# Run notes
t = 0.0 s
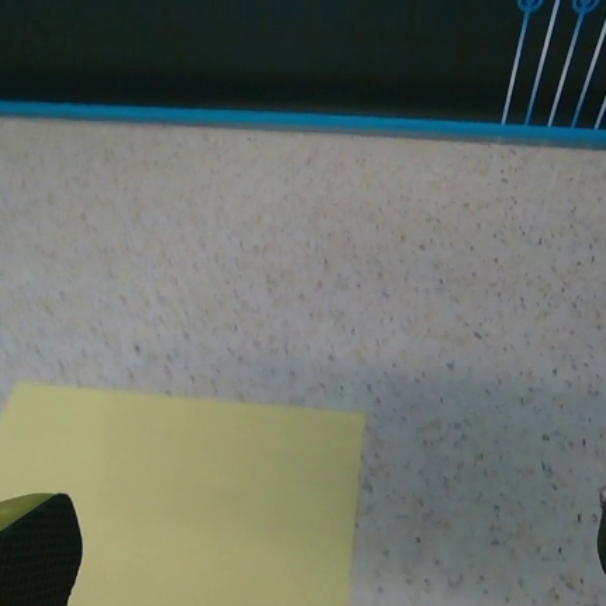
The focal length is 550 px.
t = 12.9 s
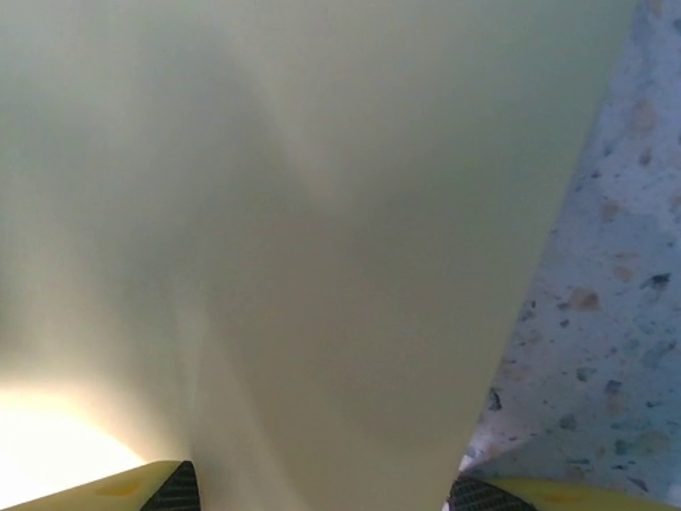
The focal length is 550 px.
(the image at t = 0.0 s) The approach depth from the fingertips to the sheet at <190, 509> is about 11.8 centimeters.
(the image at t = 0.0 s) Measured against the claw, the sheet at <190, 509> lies left.
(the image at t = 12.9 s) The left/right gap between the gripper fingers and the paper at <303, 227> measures 0.5 centimeters to the left.
